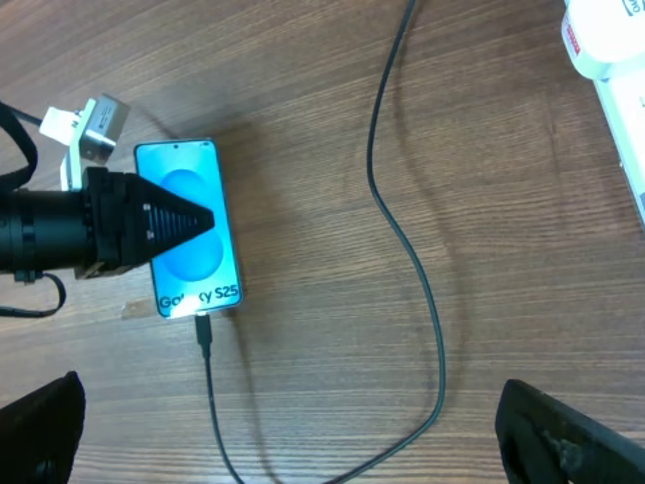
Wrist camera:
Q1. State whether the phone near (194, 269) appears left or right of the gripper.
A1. left

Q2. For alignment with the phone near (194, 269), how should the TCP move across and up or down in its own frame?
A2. left 7.8 cm, down 9.4 cm

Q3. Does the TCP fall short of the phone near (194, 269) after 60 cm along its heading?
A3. no

